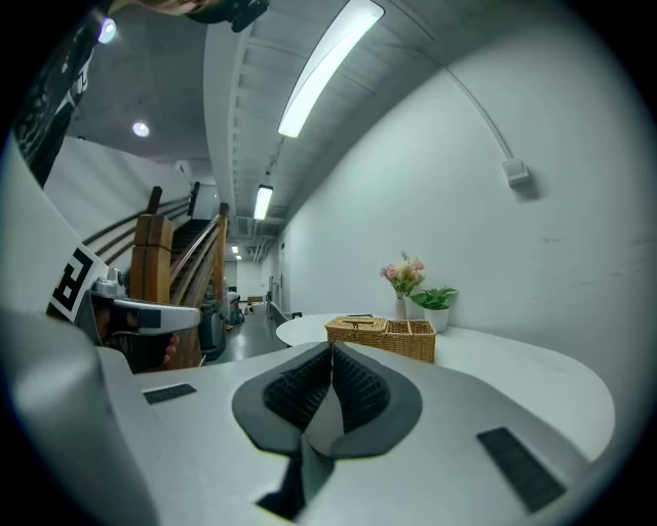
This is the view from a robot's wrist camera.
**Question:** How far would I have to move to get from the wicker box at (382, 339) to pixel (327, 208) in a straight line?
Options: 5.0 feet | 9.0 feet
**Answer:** 5.0 feet

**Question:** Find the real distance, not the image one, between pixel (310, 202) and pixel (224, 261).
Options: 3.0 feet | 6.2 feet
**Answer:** 6.2 feet

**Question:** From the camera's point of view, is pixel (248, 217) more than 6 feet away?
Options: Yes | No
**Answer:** Yes

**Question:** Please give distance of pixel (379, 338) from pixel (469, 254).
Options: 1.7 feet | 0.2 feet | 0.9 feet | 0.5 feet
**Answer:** 1.7 feet

